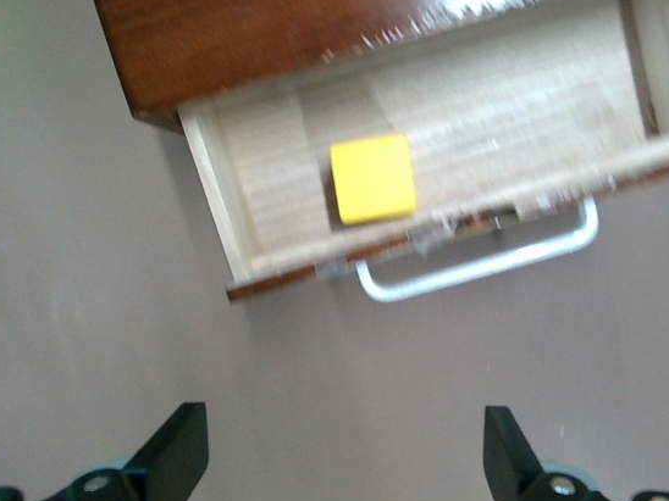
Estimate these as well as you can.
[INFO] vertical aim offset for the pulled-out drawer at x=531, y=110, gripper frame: Up: 0.136m.
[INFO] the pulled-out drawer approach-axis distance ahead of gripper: 0.189m.
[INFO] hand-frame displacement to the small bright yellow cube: Right: 0.006m, up: 0.093m and forward: 0.143m.
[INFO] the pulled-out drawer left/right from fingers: Right: 0.120m.
